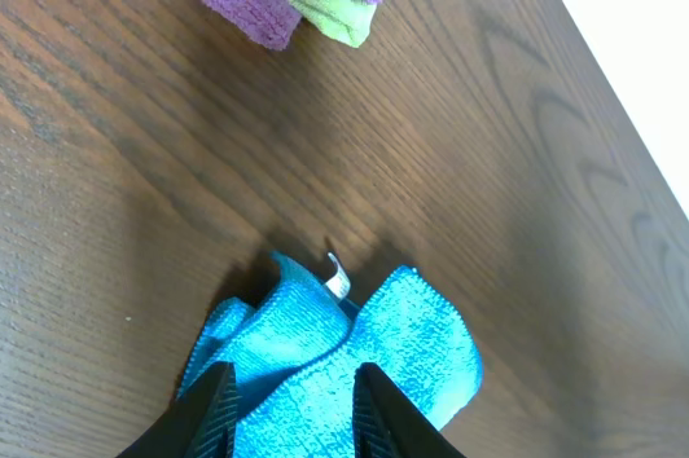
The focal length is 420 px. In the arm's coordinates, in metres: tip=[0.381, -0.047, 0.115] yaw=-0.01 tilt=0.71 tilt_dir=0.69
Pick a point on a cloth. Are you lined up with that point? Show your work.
Cloth: pixel (297, 347)
Spot straight below the gripper: (144, 297)
Gap right in the picture ≈ 0.059 m
Gap up in the picture ≈ -0.022 m
Picture right, in the arm's axes = (cos(yaw), sin(yaw)) = (cos(-0.01), sin(-0.01)) = (1.000, -0.010)
Picture up, in the arm's axes = (-sin(yaw), cos(yaw)) = (0.010, 1.000)
Move = gap right · picture right + gap up · picture up = 0.059 · (1.000, -0.010) + (-0.022) · (0.010, 1.000) = (0.059, -0.023) m
Target = tip + move = (0.381, -0.047) + (0.059, -0.023) = (0.440, -0.070) m
Distance to move = √(0.059² + (-0.023)²) = 0.063 m
Lined up (within 0.02 m)? 0.063 ≥ 0.02, so no
